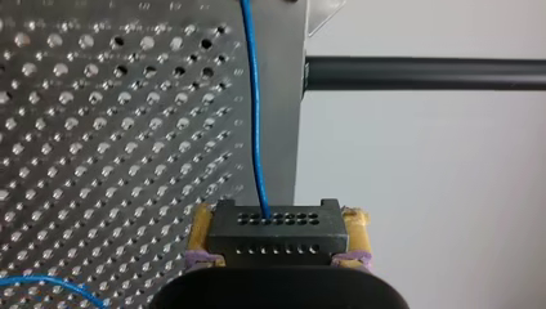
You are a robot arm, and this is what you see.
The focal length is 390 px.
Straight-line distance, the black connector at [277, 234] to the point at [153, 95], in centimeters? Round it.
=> The distance is about 21 centimeters.
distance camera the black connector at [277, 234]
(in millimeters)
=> Somewhere near 113 millimeters.
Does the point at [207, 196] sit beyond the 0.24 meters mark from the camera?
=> yep
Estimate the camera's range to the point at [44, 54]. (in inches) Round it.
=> About 10 inches.
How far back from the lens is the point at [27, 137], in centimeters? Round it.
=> About 29 centimeters.
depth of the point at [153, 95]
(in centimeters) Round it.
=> I'd say 29 centimeters.
